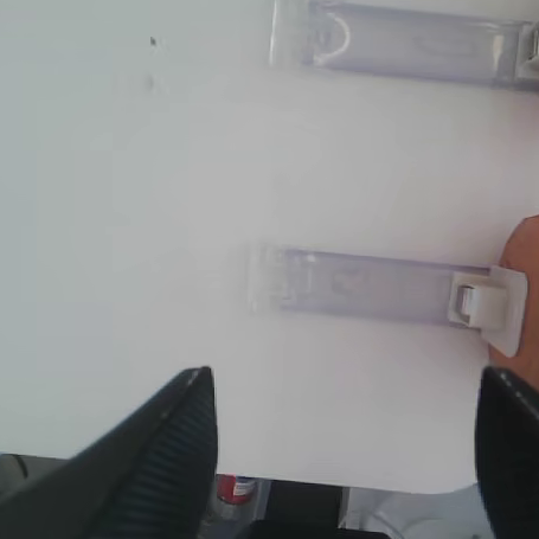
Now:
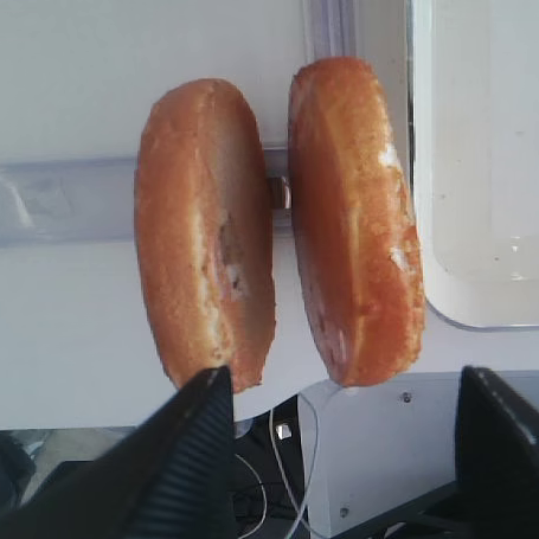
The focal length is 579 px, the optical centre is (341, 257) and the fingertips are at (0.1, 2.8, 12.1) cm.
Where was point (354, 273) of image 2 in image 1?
out of view
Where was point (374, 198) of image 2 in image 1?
out of view
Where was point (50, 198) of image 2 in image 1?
[352, 282]
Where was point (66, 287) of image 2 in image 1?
[347, 352]
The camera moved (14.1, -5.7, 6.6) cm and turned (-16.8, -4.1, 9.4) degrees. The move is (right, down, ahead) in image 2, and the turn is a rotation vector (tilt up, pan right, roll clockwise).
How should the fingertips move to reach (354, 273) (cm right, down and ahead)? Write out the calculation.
Match in image 1: out of view, so can't triangulate
Depth: about 13.7 cm
Right of the camera = (x - centre x) * depth / focal length = (354 - 341) * 13.7 / 579 = 0.3 cm
Down from the camera = (y - centre y) * depth / focal length = (273 - 257) * 13.7 / 579 = 0.4 cm
Offset = (right, down, depth) - fingertips = (0.3, 0.4, 13.7) - (0.1, 2.8, 12.1) = (0.2, -2.4, 1.6) cm
Between the fingers? no
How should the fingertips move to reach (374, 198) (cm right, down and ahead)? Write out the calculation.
Match in image 1: out of view, so can't triangulate
Depth: about 13.5 cm
Right of the camera = (x - centre x) * depth / focal length = (374 - 341) * 13.5 / 579 = 0.8 cm
Down from the camera = (y - centre y) * depth / focal length = (198 - 257) * 13.5 / 579 = -1.4 cm
Offset = (right, down, depth) - fingertips = (0.8, -1.4, 13.5) - (0.1, 2.8, 12.1) = (0.7, -4.2, 1.4) cm
Between the fingers? no
